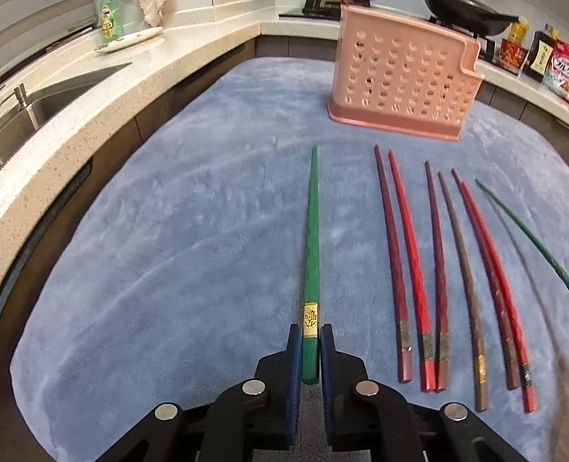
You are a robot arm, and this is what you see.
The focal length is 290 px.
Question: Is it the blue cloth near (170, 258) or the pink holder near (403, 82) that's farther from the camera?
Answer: The pink holder is the farther one.

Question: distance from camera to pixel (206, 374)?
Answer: 0.149 m, roughly.

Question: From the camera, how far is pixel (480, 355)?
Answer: It's about 0.147 m away.

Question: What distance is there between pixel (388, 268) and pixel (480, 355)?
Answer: It's about 0.094 m.

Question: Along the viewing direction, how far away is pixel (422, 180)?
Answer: Maybe 0.266 m.

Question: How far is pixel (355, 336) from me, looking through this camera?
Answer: I'd say 0.165 m.

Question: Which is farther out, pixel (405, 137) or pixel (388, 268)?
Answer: The farther one is pixel (405, 137).

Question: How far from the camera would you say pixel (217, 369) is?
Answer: Roughly 0.151 m from the viewpoint.

